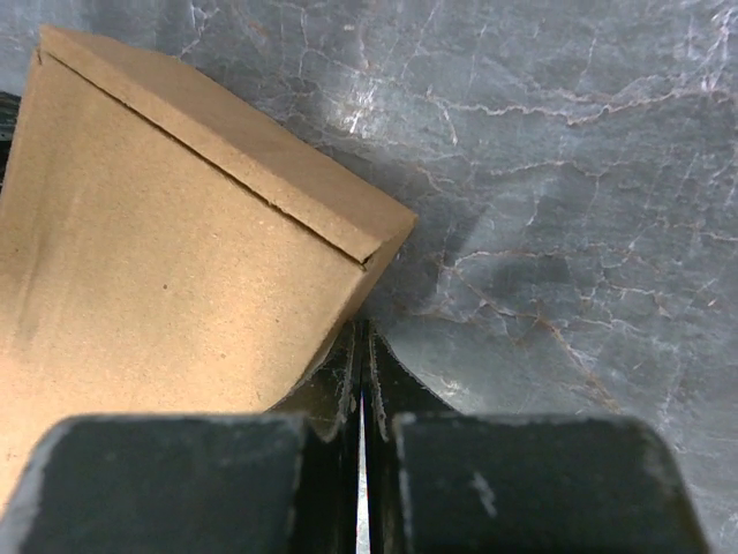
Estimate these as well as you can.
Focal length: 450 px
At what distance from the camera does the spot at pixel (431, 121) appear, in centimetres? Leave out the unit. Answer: 12.9
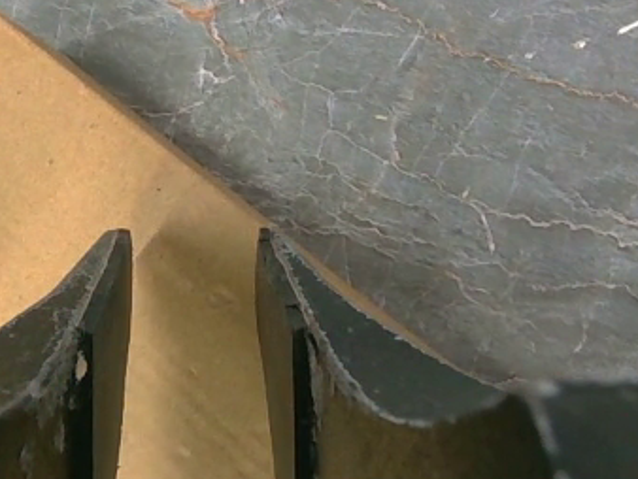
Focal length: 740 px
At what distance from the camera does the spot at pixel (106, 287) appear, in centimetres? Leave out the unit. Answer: 12.1
